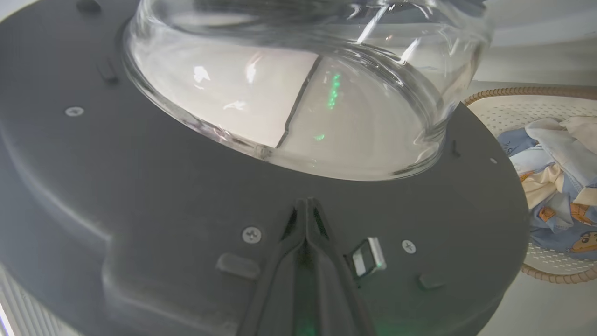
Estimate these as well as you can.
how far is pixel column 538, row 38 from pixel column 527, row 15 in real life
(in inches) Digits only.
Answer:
1.9
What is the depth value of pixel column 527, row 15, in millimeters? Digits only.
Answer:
241
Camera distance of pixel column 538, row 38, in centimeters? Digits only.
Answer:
26.5
